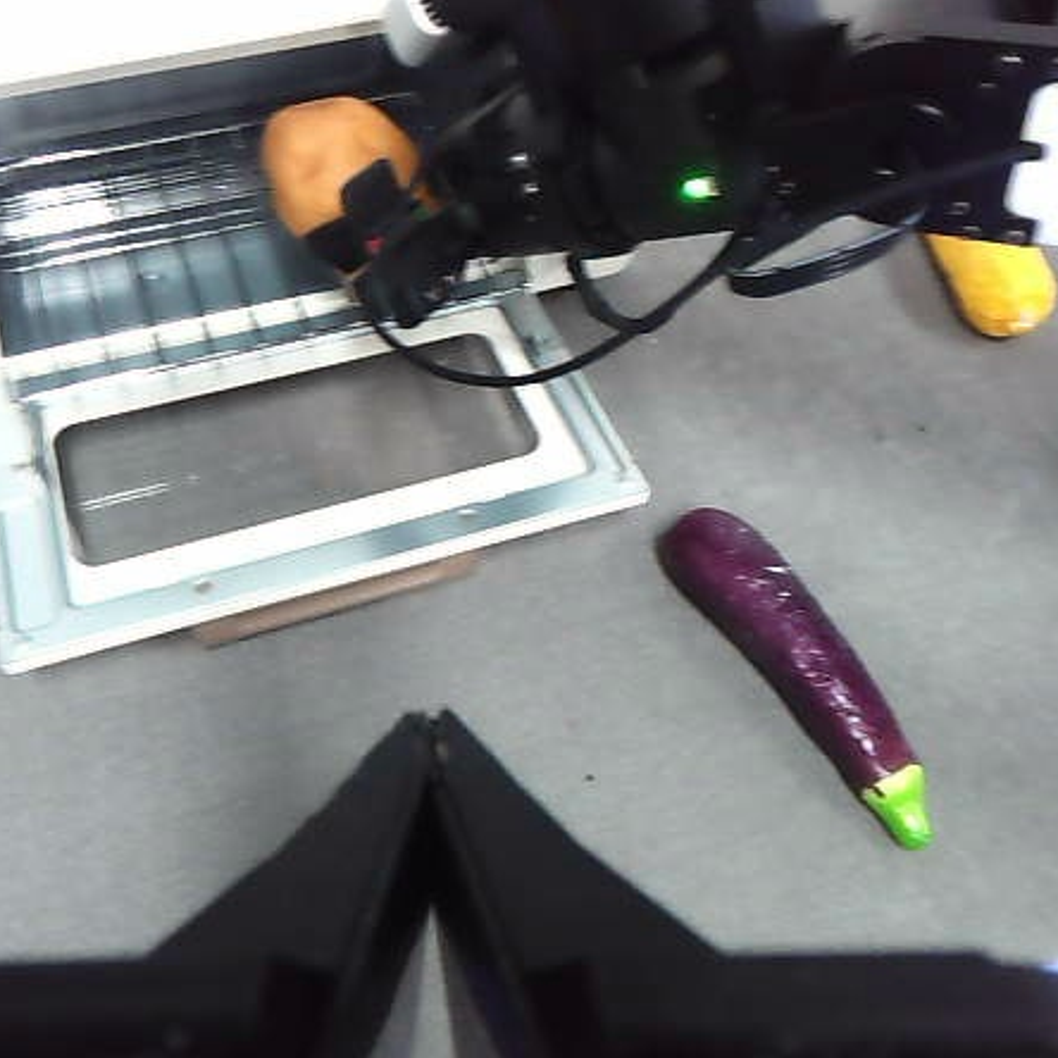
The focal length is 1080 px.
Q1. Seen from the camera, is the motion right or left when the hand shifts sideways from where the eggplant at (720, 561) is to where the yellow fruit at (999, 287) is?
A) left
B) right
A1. B

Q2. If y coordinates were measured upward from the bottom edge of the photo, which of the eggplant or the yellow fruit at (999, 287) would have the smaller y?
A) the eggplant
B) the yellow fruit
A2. A

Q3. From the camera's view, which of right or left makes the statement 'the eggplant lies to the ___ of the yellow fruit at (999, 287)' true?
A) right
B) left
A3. B

